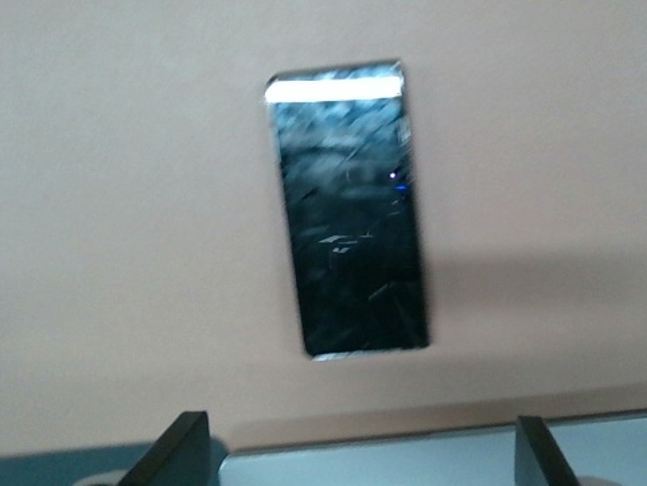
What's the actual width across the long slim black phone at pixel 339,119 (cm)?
7.1 centimeters
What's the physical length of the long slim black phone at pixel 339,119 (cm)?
15.8 centimeters
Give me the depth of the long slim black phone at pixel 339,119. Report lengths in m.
0.280 meters
